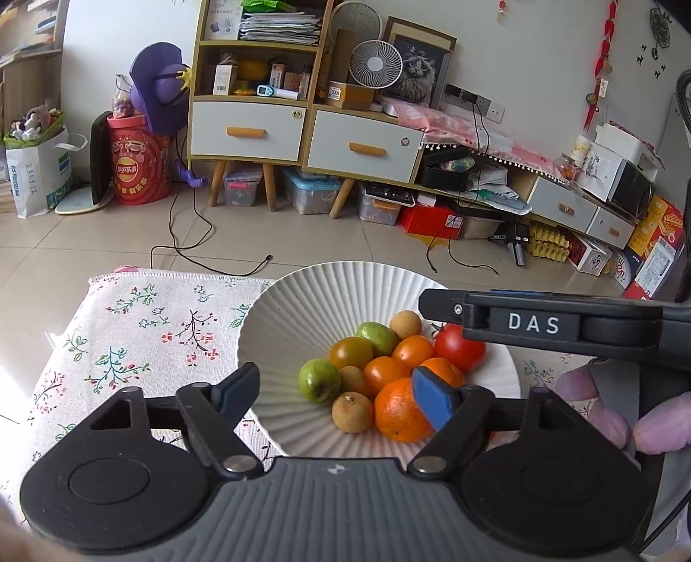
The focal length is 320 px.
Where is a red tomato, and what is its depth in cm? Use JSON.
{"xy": [458, 348], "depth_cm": 21.6}
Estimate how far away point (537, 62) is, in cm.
92.9
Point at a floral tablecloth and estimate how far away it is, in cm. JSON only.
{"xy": [143, 328], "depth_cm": 23.3}
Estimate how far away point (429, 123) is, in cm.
90.1
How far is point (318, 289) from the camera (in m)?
0.263
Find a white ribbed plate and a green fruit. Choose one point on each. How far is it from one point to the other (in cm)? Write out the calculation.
White ribbed plate: pixel (302, 302), depth ≈ 25.0 cm
Green fruit: pixel (318, 381), depth ≈ 18.2 cm
Offset across the image ≈ 4.7 cm
Depth offset = 25.0 − 18.2 = 6.8 cm
Distance = √(offset across the image² + depth offset²) = √(4.7² + 6.8²) = 8.3 cm
